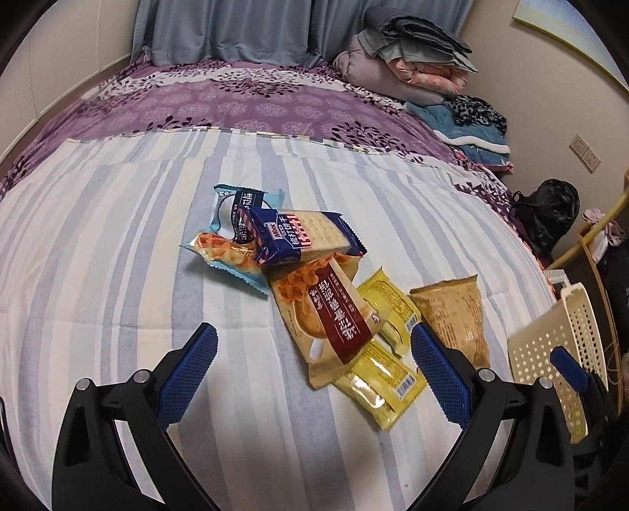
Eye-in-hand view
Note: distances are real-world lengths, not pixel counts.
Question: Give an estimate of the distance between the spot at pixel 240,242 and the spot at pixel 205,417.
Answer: around 141 millimeters

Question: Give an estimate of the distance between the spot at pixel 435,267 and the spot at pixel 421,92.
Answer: around 1150 millimeters

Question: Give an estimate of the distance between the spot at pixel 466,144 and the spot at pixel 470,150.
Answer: around 33 millimeters

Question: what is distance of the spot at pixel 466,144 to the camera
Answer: around 842 millimeters

